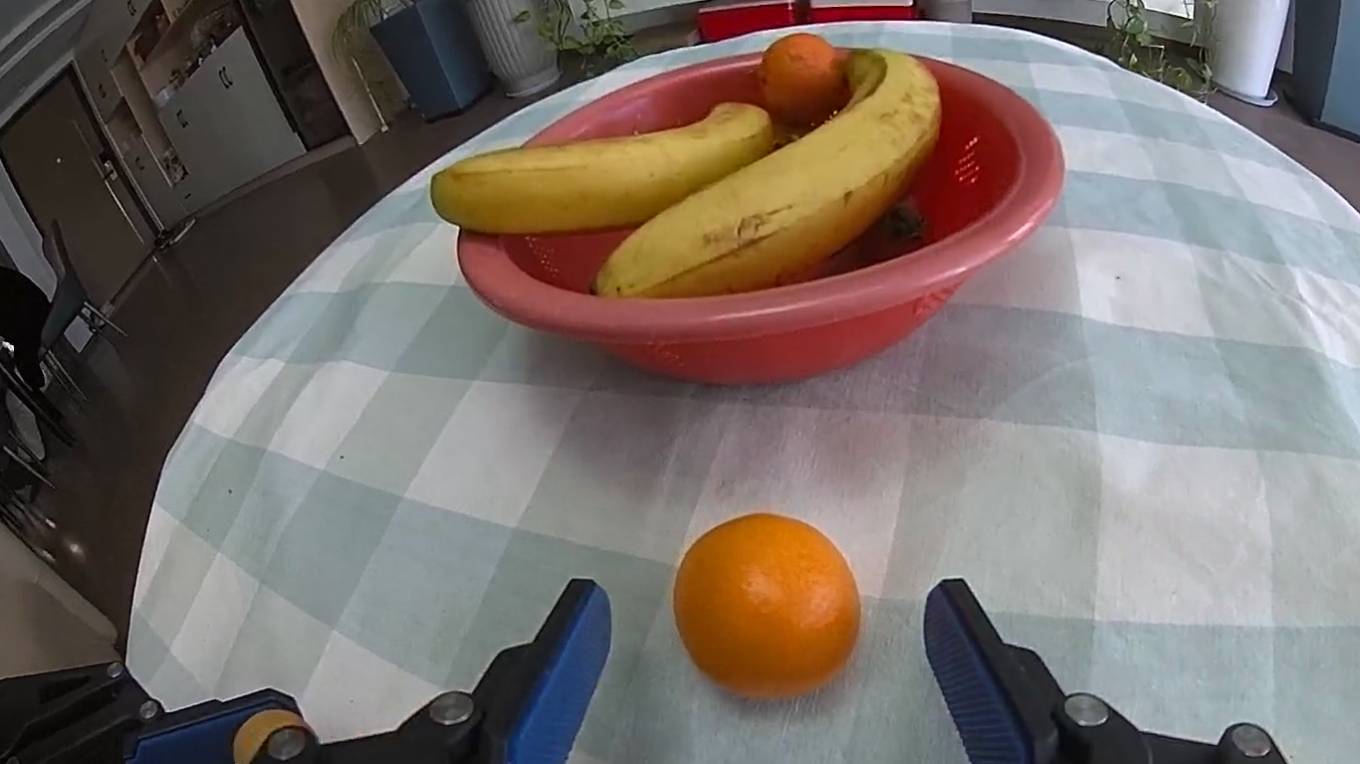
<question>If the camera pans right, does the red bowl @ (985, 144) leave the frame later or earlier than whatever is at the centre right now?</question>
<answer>later</answer>
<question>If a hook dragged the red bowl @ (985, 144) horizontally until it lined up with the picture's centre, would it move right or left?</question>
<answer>left</answer>
